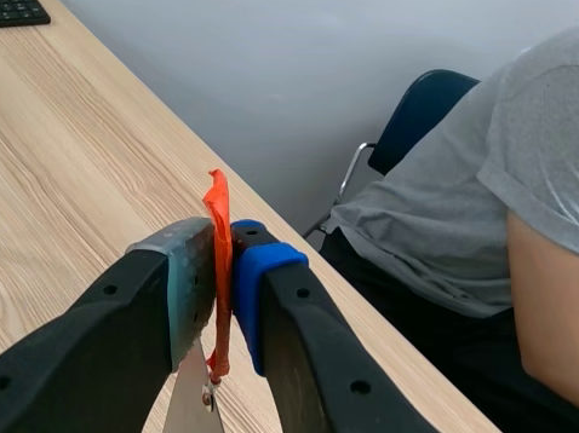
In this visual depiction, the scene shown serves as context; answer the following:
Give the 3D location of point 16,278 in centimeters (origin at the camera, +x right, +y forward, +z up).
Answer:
(-24.8, 41.5, -5.7)

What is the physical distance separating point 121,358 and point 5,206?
45.9 centimetres

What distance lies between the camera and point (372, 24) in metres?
0.86

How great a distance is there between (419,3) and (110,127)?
1.901 ft

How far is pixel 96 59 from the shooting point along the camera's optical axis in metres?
0.67

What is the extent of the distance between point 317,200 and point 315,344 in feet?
3.59

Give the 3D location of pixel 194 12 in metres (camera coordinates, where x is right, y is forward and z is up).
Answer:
(-0.167, 0.827, 0.357)

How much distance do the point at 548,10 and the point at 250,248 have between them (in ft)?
3.16

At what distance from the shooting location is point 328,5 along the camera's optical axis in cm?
83.5

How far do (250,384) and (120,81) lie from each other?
45.8cm

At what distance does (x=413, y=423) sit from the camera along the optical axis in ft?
0.20

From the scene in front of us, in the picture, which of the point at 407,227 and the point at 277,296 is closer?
the point at 277,296

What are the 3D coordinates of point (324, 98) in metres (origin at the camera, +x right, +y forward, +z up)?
(0.069, 0.966, 0.238)

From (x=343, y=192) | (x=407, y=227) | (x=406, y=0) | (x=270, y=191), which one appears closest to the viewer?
(x=407, y=227)

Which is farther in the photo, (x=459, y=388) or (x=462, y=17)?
(x=462, y=17)

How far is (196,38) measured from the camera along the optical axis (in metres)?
0.86

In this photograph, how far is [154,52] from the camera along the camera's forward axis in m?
0.88

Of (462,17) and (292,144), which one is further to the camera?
(292,144)

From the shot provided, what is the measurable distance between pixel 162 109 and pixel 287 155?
0.45m

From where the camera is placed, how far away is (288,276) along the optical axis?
0.10 meters

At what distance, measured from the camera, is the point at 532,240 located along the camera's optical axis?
0.55m

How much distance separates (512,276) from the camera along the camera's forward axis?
1.934 ft

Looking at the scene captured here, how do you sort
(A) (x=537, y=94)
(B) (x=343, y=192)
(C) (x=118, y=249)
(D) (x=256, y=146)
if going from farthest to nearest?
(D) (x=256, y=146), (B) (x=343, y=192), (A) (x=537, y=94), (C) (x=118, y=249)
